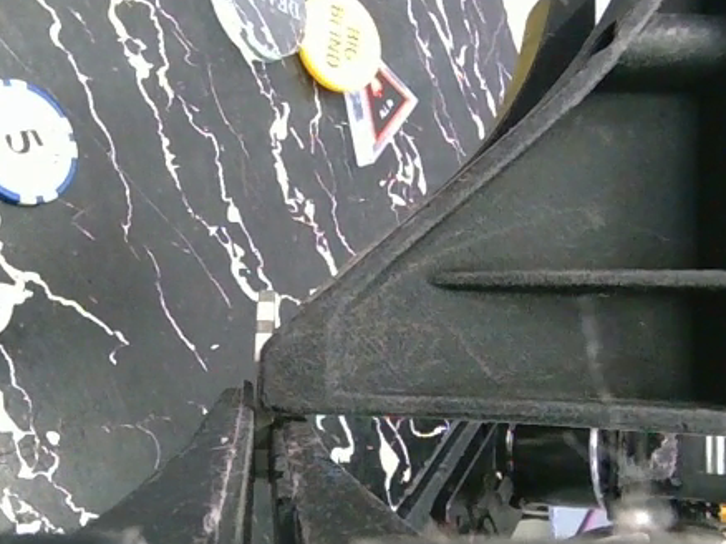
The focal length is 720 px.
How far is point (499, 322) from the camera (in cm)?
12.2
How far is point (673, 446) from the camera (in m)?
0.378
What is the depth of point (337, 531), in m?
0.081
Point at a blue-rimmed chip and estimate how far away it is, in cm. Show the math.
Location: (19, 136)
Edge pixels: (19, 80), (19, 204)
Span in the image = 204 - 80 = 124 px
Real span: about 4.1 cm
Depth = focal length * real span / span in the image = 720 * 4.1 / 124 = 23.8 cm
